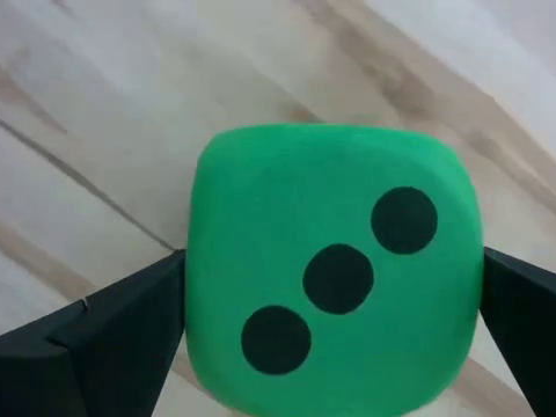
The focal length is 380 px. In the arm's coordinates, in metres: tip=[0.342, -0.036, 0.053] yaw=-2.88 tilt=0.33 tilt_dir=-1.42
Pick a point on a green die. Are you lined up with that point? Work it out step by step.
Green die: pixel (335, 247)
Spot straight below the gripper: (343, 270)
Gap right in the image ≈ -0.004 m
Gap up in the image ≈ 0.009 m
Image right, in the arm's axes = (cos(yaw), sin(yaw)) = (cos(-2.88), sin(-2.88)) = (-0.966, -0.259)
Image up, in the arm's axes = (-sin(yaw), cos(yaw)) = (0.259, -0.966)
Move = gap right × image right + gap up × image up = -0.004 × (-0.966, -0.259) + 0.009 × (0.259, -0.966) = (0.006, -0.008) m
Target = tip + move = (0.342, -0.036) + (0.006, -0.008) = (0.348, -0.044) m
Length of the move = √(0.006² + (-0.008)²) = 0.010 m
Lined up (within 0.02 m)? 0.010 < 0.02, so yes
